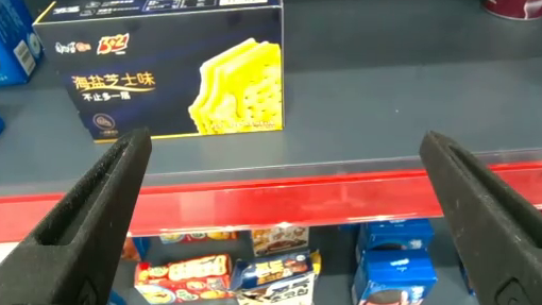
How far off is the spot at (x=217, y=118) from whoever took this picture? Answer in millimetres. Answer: 278 millimetres.
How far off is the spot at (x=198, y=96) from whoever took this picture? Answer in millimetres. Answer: 262 millimetres.
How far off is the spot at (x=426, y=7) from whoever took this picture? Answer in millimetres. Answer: 437 millimetres.
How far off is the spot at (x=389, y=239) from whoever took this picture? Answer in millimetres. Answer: 548 millimetres.
